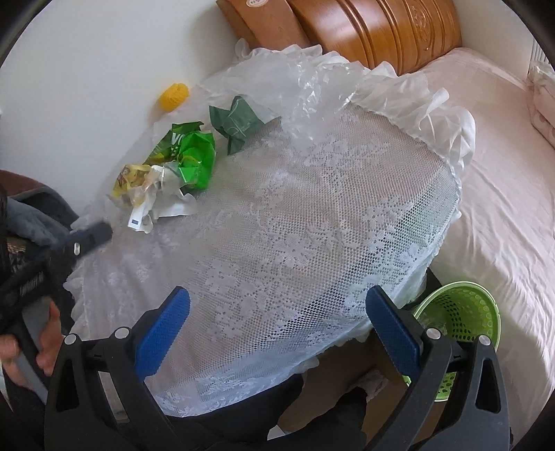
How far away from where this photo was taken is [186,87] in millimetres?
428

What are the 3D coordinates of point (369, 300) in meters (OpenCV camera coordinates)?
(0.051, 0.040, 0.106)

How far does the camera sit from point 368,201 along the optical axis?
0.170 m

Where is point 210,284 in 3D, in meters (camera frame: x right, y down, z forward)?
(-0.065, 0.055, 0.196)

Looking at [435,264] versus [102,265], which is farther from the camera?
[435,264]

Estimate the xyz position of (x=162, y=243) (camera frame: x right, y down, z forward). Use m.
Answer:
(-0.146, 0.019, 0.245)

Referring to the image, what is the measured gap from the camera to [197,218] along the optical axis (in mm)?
237

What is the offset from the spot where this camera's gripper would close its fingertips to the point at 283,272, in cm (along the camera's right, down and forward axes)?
(0.4, 0.0, 4.5)

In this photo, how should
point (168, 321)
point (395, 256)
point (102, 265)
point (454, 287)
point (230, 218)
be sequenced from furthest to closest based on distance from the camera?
point (454, 287)
point (102, 265)
point (230, 218)
point (395, 256)
point (168, 321)

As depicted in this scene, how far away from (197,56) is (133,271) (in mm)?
542

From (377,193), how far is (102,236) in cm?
23.2

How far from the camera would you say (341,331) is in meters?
0.178

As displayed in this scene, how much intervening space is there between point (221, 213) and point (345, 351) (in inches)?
34.78

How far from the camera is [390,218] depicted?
0.159 meters

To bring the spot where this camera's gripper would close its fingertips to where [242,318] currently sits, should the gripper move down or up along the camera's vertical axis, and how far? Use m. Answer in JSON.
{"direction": "down", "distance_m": 0.042}

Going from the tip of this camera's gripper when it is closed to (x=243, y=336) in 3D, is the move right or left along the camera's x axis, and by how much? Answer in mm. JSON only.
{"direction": "left", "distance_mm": 30}

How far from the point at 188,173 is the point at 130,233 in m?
0.185

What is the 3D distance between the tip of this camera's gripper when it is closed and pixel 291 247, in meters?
0.056

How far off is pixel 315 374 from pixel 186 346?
882 millimetres

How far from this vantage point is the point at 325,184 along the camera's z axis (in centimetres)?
19.2

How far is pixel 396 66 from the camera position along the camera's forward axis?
18.69 inches

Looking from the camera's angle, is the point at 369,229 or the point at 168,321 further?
the point at 369,229

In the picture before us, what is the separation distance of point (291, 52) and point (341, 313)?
447 millimetres

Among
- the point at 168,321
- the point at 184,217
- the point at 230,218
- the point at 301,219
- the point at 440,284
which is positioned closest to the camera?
the point at 168,321

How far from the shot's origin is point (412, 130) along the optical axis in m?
0.173

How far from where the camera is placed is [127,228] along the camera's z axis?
296mm

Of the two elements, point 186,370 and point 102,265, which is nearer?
point 186,370
